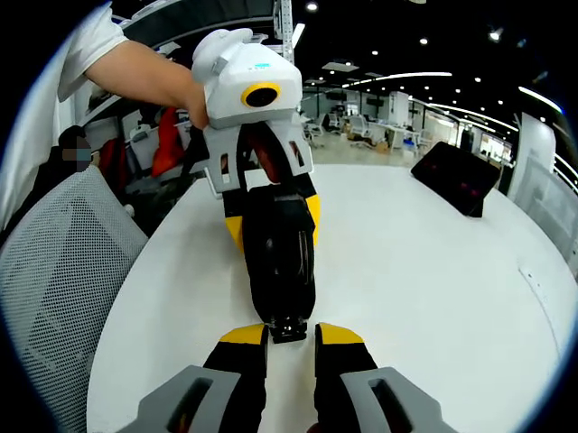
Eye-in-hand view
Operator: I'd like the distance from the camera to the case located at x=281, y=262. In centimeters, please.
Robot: 11.4 centimeters.
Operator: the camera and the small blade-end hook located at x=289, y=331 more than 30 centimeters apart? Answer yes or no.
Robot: No.
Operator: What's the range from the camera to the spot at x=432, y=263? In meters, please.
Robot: 0.177 meters.
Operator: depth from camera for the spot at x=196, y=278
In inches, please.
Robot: 7.0 inches.
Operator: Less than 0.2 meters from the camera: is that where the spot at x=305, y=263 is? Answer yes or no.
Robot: Yes.
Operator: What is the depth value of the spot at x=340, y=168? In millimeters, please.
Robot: 450 millimeters.
